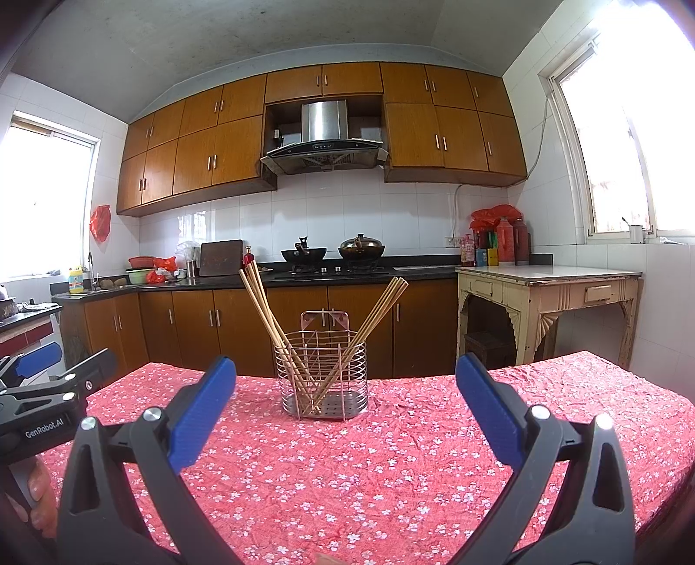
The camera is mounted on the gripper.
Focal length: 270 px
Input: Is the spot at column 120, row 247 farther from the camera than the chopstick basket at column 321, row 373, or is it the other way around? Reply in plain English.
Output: Farther: the spot at column 120, row 247
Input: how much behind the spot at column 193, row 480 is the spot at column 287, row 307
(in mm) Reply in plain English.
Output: Roughly 1327 millimeters.
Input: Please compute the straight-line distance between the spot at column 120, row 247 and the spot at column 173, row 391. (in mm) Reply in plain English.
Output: I get 2373 millimeters.
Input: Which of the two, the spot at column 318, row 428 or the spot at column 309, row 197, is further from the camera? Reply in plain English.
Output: My answer is the spot at column 309, row 197.
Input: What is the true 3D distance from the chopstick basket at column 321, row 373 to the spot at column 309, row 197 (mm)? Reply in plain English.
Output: roughly 1843 millimeters
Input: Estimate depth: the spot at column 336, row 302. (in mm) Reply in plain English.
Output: 1532 millimeters or so.
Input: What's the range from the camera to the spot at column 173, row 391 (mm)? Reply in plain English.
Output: I'd estimate 441 millimeters.
